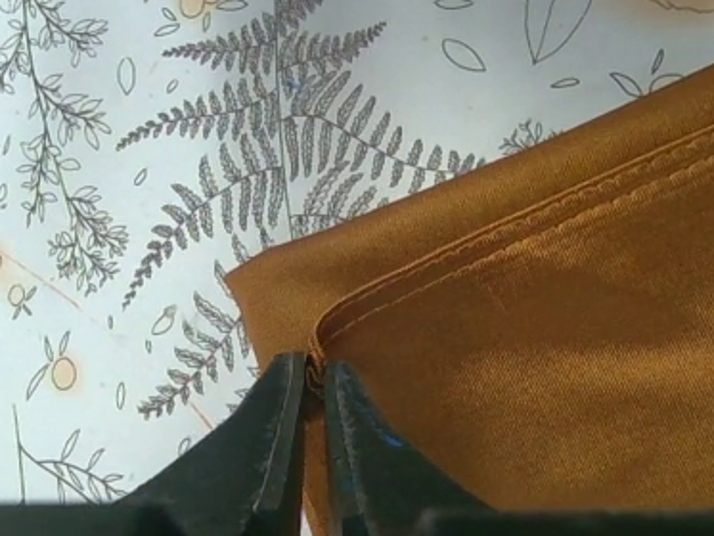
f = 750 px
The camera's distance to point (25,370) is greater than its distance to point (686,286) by 47 mm.
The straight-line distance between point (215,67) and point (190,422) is 92 mm.
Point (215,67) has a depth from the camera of 197 mm.
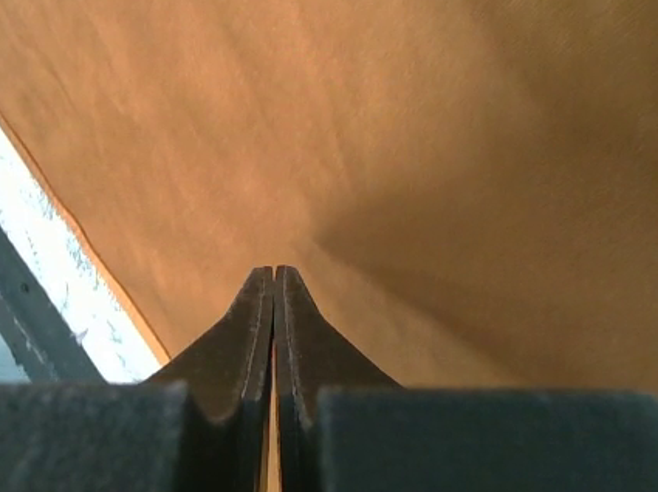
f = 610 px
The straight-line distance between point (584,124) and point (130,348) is 230 mm.
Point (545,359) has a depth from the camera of 135 mm.
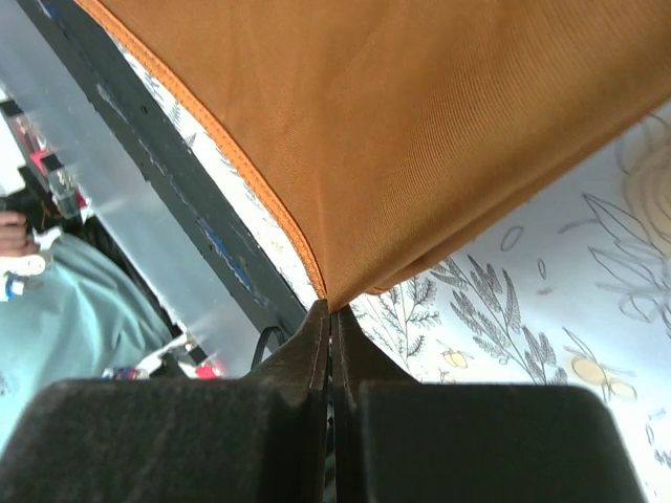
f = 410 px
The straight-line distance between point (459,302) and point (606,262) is 62 mm.
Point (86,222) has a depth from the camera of 964 mm.
